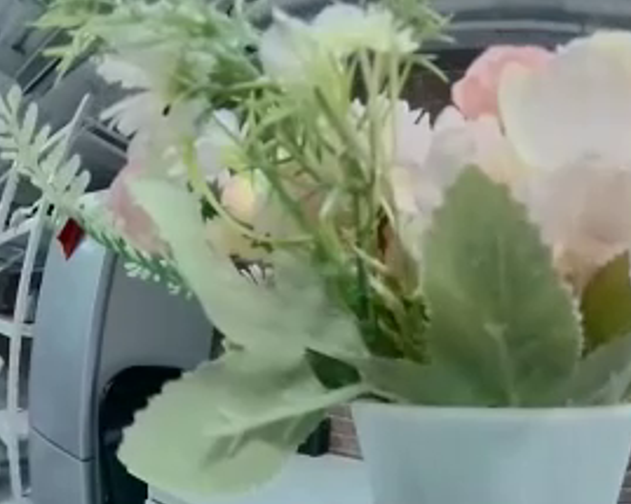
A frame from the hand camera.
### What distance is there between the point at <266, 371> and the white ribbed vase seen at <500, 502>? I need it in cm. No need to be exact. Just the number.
6

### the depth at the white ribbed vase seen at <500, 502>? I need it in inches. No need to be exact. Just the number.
2

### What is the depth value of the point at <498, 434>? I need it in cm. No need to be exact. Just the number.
5

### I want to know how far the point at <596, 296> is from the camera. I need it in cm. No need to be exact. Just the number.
6

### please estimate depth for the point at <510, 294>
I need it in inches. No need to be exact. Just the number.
2

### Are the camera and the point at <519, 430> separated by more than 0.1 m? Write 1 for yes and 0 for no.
0

